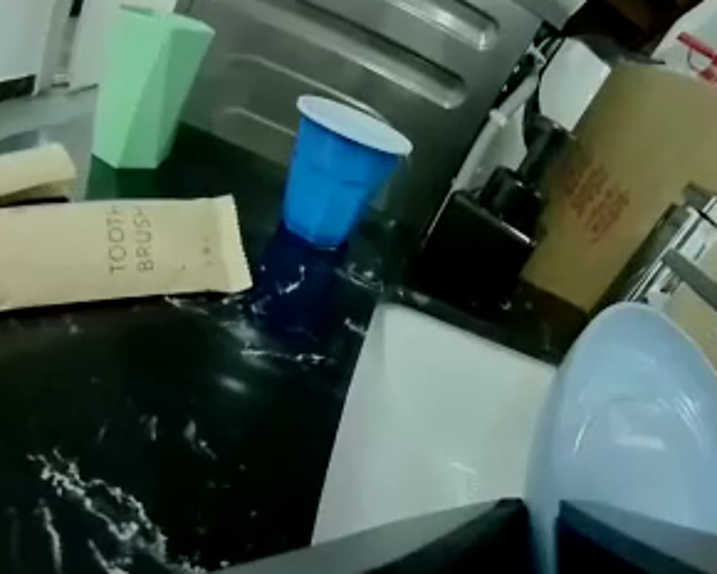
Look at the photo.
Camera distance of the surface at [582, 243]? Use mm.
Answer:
About 471mm from the camera.
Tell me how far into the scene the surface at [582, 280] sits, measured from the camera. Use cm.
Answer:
About 44.4cm.
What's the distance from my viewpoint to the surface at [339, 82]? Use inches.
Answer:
Roughly 20.6in from the viewpoint.
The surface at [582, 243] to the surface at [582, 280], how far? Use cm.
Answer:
Straight line: 6.5cm.
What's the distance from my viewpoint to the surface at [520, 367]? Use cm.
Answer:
Close to 25.9cm.
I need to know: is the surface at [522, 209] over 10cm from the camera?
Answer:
yes
